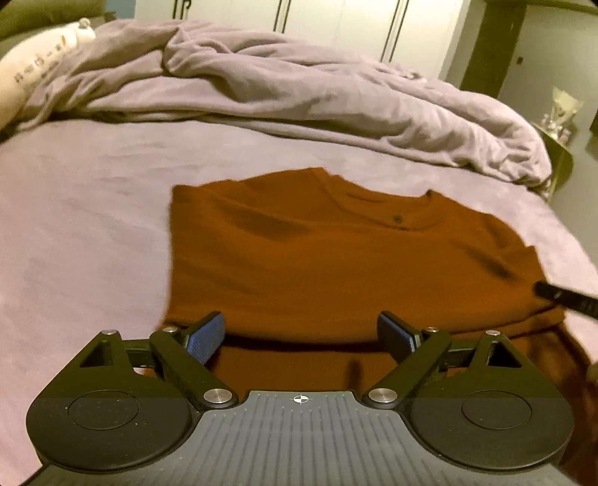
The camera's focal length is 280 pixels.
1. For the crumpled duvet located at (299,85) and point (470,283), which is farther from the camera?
The crumpled duvet located at (299,85) is more distant.
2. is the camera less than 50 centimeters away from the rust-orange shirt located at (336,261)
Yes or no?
Yes
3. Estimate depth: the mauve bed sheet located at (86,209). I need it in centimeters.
I'd estimate 23.5 centimeters.
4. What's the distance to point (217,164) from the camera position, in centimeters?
Roughly 34.1 centimeters from the viewpoint.
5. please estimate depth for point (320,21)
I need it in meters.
Roughly 1.468 meters from the viewpoint.
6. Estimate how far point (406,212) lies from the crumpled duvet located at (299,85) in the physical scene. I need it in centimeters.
I get 29.7 centimeters.
